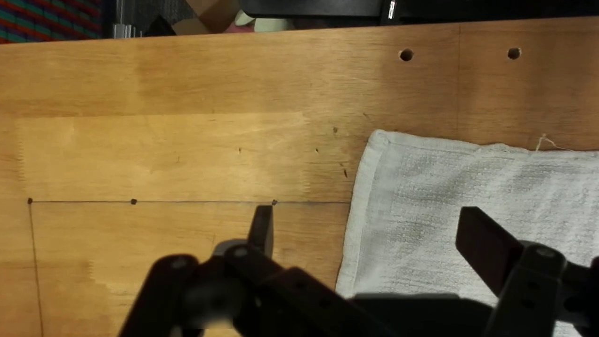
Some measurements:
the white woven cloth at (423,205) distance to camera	28.3 cm
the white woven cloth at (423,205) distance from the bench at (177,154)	21.6 cm
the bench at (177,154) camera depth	30.8 cm
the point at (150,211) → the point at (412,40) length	26.9 cm
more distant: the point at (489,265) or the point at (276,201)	the point at (276,201)
